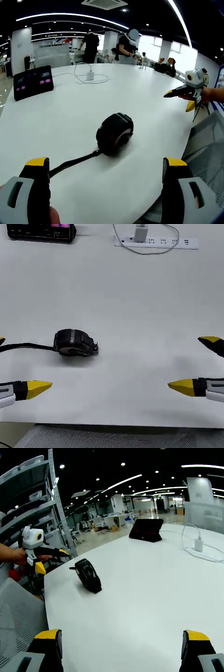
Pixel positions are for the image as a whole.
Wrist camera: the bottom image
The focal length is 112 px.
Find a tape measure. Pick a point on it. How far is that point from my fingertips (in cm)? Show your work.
Where the fingertips would meet: at (125, 627), depth ≈ 12.5 cm
Tape measure: at (88, 576), depth ≈ 29.5 cm
Ahead = object depth - fingertip depth = 29.5 - 12.5 = 17.0 cm
Right of the fingertips ≈ -9.7 cm
Down from the fingertips ≈ -6.0 cm
Total distance = √(ahead² + right² + down²) = √(17.0² + (-9.7)² + (-6.0)²) = 20.5 cm
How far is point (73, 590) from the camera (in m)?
0.34
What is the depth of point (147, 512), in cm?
513.2
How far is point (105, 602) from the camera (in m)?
0.27
